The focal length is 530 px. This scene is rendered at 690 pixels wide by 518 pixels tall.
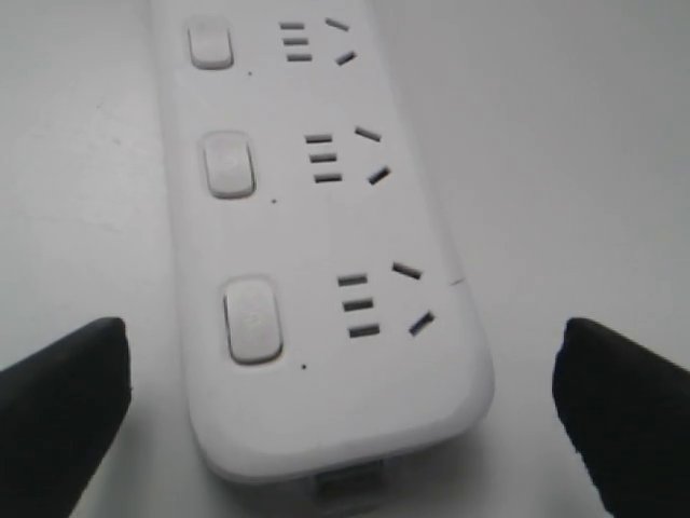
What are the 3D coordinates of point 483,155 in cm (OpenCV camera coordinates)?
(5.0, -2.8, 19.1)

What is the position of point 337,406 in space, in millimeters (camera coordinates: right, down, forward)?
(-1, 37, 114)

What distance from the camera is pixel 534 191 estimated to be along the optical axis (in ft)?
0.61

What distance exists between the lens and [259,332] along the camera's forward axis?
0.12 metres

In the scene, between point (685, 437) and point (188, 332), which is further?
point (188, 332)

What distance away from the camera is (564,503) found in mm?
142

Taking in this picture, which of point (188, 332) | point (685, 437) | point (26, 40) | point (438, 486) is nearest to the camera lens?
point (685, 437)

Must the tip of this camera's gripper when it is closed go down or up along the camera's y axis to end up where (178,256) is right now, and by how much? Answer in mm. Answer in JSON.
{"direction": "up", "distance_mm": 27}

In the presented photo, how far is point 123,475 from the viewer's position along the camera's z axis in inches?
5.14

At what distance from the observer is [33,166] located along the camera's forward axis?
0.535 ft

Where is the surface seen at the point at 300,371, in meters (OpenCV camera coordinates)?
(-0.009, 0.030, 0.116)

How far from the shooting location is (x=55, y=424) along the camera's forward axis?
0.09 metres

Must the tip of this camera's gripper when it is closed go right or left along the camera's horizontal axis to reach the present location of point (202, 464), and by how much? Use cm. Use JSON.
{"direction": "left", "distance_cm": 3.7}

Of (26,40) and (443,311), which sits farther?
(26,40)

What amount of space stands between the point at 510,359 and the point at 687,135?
4.97 inches

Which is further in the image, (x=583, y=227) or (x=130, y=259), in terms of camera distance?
(x=583, y=227)

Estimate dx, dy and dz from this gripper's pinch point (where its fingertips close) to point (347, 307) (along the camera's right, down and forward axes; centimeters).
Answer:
(-0.1, -1.5, 0.5)

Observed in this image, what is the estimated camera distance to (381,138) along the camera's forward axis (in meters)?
0.15

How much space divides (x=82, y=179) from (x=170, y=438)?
0.269ft

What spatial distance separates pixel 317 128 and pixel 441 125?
0.07 m

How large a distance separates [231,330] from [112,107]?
10.1cm

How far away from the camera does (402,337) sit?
123 mm

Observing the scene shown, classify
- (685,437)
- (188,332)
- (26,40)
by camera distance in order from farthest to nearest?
(26,40), (188,332), (685,437)

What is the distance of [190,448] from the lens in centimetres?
13.5

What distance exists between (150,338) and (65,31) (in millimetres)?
116

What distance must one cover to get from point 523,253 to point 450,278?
0.177 ft

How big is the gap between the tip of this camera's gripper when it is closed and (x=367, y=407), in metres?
0.008
